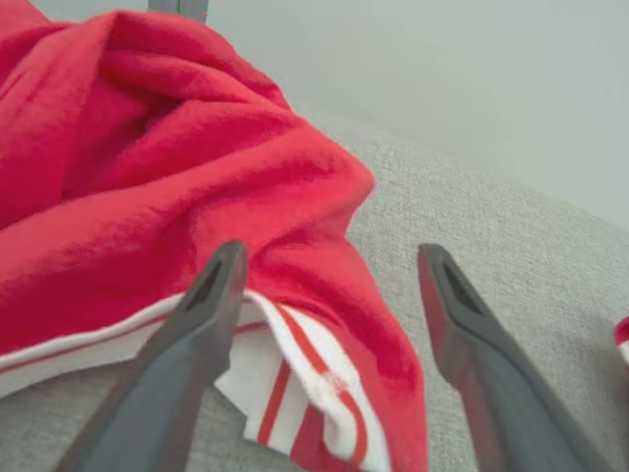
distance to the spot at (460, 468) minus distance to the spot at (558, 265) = -11.2 centimetres
